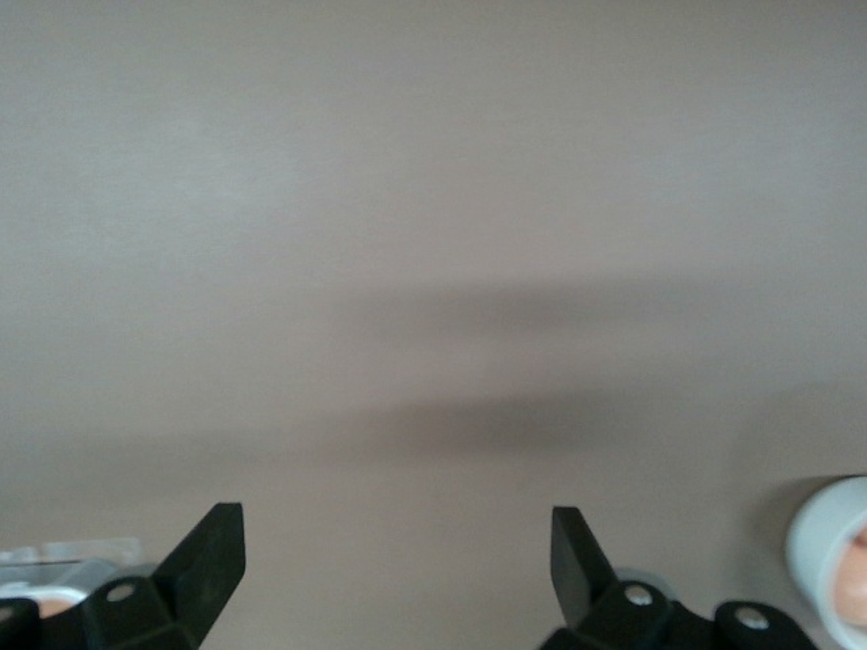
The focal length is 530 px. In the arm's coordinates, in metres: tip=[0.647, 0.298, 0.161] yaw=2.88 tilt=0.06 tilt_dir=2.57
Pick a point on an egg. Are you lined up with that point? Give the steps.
Egg: at (847, 608)
Going straight down, the gripper lands at: (400, 386)
Error right in the picture ≈ 0.289 m
Error up in the picture ≈ -0.150 m
Picture right, in the arm's axes = (cos(yaw), sin(yaw)) = (cos(2.88), sin(2.88)) = (-0.966, 0.259)
Picture up, in the arm's axes = (-sin(yaw), cos(yaw)) = (-0.259, -0.966)
Move = error right × picture right + error up × picture up = 0.289 × (-0.966, 0.259) + (-0.150) × (-0.259, -0.966) = (-0.240, 0.220) m
Target = tip + move = (0.647, 0.298) + (-0.240, 0.220) = (0.407, 0.518) m
Length of the move = √((-0.240)² + 0.220²) = 0.326 m
Lined up (within 0.02 m)? 0.326 ≥ 0.02, so no
